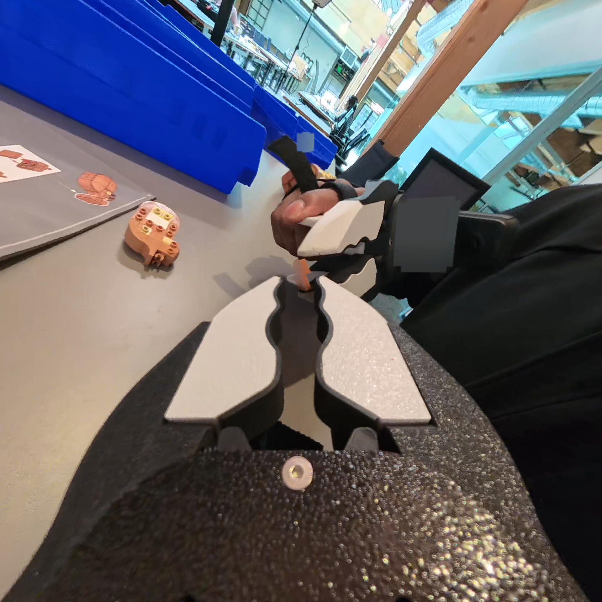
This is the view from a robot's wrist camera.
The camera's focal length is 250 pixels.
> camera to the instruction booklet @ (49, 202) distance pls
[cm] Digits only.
18.8
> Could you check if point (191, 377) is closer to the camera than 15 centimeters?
yes
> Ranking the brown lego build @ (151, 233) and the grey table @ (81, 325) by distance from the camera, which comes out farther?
brown lego build
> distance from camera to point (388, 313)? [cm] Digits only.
57.1
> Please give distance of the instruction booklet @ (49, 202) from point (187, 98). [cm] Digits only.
17.3
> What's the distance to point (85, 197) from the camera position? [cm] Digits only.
21.1
